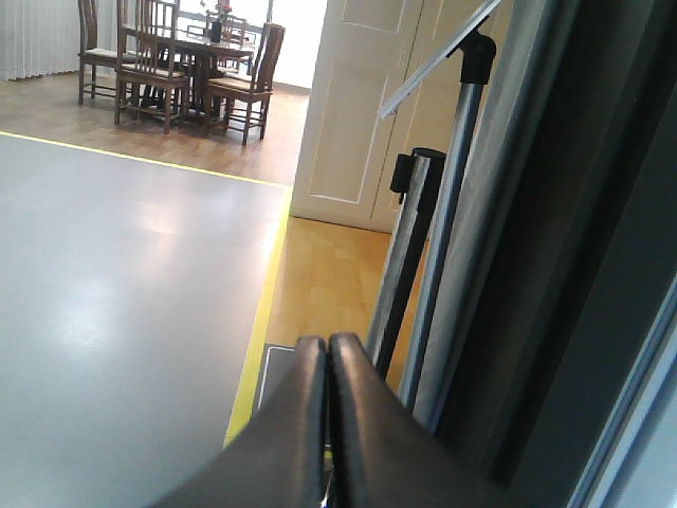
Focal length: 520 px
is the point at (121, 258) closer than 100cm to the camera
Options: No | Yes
No

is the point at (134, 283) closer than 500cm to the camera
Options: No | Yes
Yes

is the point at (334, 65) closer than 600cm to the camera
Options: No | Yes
Yes

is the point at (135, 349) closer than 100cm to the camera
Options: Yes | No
No

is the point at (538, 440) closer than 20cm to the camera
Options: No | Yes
No

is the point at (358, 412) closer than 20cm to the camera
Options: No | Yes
Yes

